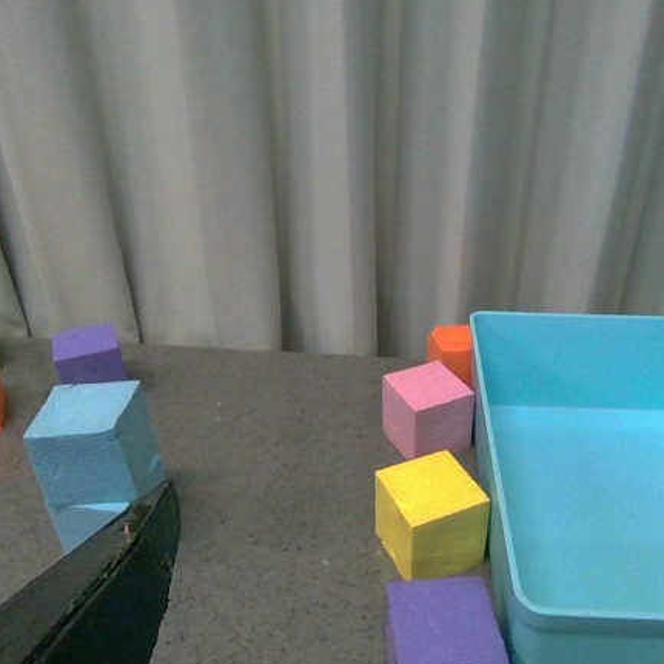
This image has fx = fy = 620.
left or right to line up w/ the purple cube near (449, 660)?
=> Right
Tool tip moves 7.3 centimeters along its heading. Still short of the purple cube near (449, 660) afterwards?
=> Yes
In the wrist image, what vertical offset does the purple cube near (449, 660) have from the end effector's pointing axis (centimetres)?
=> 22 centimeters down
